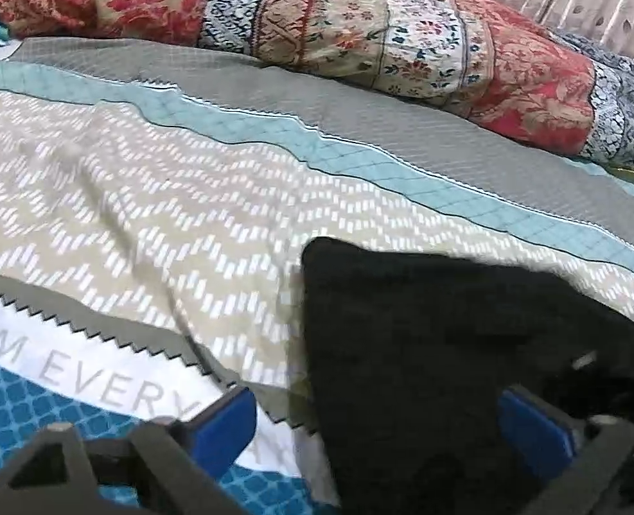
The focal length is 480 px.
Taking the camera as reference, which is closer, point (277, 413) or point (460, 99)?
point (277, 413)

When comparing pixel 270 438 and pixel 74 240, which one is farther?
pixel 74 240

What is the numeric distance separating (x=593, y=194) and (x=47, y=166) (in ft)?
2.287

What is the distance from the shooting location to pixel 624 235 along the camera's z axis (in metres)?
0.553

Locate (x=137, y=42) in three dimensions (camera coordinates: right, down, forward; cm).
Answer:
(-25.4, -29.4, 57.7)

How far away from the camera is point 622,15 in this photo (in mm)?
1113

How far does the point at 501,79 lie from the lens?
0.660 m

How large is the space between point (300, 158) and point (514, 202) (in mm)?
261

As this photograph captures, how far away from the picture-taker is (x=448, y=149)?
0.596 meters

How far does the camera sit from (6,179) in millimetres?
314

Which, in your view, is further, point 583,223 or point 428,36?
point 428,36

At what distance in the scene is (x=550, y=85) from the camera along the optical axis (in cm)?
67.5

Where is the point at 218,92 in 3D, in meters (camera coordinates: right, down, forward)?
(-0.122, -0.196, 0.540)

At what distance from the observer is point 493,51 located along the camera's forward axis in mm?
650

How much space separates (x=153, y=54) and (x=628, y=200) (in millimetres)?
758

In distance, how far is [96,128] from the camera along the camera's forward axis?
392mm

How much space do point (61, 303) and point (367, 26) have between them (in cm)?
56.8

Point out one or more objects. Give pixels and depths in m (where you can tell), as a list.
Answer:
- black pants (437, 356)
- patterned bedsheet (116, 201): 0.306 m
